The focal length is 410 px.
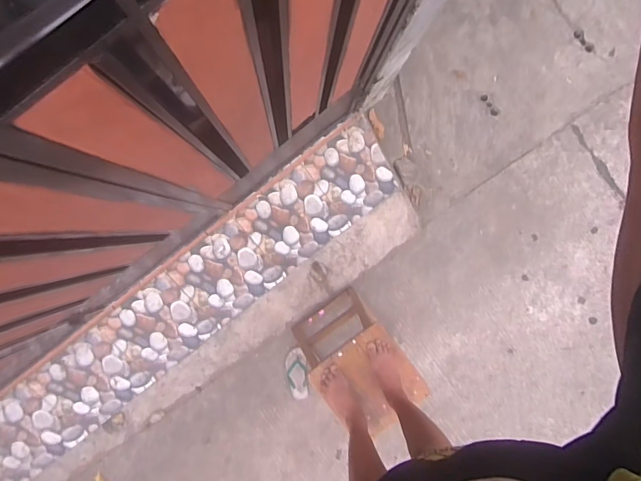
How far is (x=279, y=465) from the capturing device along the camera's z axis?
6.846 feet

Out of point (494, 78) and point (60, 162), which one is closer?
point (60, 162)

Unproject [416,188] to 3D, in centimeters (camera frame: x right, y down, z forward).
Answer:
(50.3, -27.3, 213.4)

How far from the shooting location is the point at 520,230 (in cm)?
214.1

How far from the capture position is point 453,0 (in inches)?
83.59

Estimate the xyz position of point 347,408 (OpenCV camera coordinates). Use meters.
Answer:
(0.087, 0.539, 1.306)

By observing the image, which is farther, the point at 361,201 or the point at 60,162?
the point at 361,201

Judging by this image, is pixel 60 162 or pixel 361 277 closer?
pixel 60 162

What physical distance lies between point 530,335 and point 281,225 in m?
1.464

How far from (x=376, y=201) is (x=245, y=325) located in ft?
2.965

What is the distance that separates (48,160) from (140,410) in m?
1.852

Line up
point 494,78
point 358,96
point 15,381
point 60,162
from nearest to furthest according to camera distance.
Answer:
point 60,162
point 358,96
point 15,381
point 494,78

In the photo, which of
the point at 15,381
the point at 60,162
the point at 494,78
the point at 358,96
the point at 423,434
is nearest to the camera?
the point at 60,162

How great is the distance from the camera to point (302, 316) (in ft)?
6.707

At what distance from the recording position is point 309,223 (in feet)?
6.519

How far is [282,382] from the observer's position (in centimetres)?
209.2

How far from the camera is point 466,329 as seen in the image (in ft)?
6.925

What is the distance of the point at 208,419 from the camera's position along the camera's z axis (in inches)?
81.10

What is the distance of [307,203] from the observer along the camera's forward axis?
1.963m

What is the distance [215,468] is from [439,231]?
166.9cm

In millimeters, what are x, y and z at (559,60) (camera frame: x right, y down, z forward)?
(1330, -1000, 2264)

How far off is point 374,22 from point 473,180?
1.387 metres

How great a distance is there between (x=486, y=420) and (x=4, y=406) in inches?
93.04
